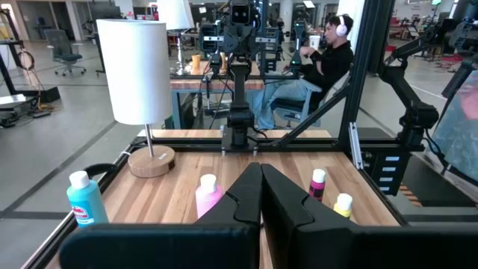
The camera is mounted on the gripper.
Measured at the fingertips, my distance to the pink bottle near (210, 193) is 325 millimeters.
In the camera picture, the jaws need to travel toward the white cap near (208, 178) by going down.
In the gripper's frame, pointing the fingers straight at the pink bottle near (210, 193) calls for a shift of 64 millimeters to the left and 180 millimeters down.
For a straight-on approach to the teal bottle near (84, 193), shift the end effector 291 millimeters to the left and 187 millimeters down.
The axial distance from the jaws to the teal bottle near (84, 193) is 270 millimeters.
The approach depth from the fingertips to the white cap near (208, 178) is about 275 millimeters.
